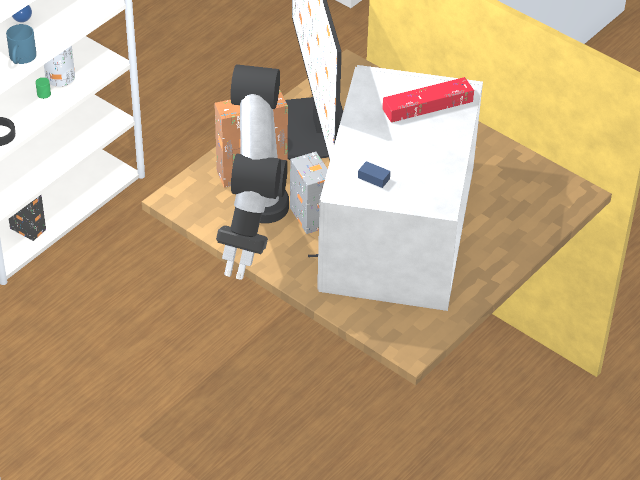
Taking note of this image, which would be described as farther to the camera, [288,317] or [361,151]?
[288,317]

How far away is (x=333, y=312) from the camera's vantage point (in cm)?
382.5

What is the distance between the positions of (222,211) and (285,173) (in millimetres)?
184

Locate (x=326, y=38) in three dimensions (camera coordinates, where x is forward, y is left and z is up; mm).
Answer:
(3839, -15, 450)

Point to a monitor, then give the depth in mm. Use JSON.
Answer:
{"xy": [324, 79], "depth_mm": 3937}

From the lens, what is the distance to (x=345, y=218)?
3690 mm

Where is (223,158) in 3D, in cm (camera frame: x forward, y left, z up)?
(403.2, 22.6, 19.1)

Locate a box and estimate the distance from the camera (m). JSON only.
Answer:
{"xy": [307, 189], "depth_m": 3.893}

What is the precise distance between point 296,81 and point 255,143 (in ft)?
6.575

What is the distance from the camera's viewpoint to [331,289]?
12.650 feet

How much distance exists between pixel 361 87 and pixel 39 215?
1.410 m

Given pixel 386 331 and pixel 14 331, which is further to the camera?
pixel 14 331

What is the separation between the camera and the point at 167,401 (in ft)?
15.152

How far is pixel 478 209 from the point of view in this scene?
406.5 cm

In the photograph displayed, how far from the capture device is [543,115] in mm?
4274

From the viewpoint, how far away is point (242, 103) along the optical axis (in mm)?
3617

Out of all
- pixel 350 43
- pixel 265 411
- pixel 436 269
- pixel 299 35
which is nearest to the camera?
pixel 436 269

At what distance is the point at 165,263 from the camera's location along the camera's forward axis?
16.333 feet

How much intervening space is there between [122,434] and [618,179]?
4.764 feet
